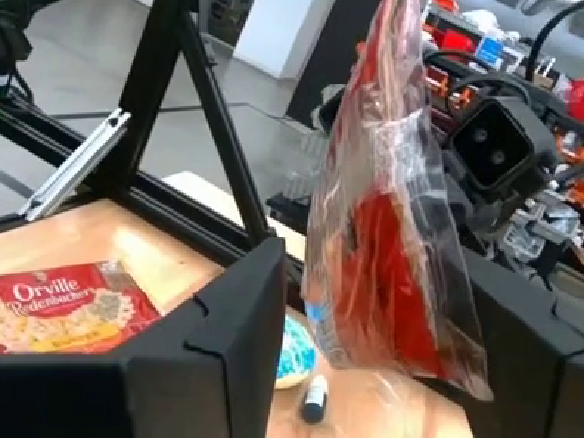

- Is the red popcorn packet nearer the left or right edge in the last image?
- left
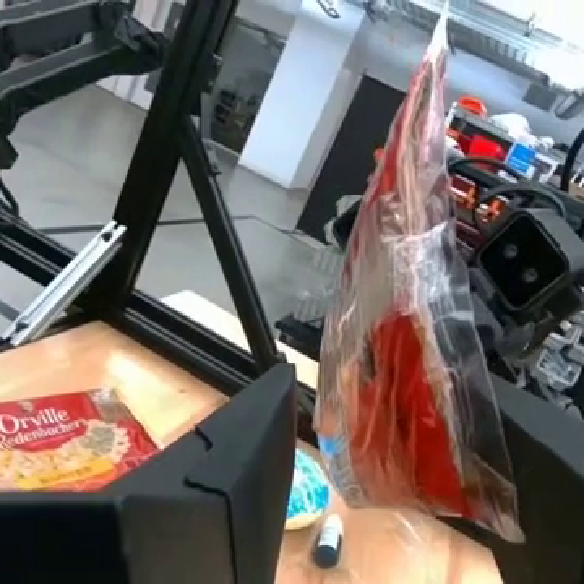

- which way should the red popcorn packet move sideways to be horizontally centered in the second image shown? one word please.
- right
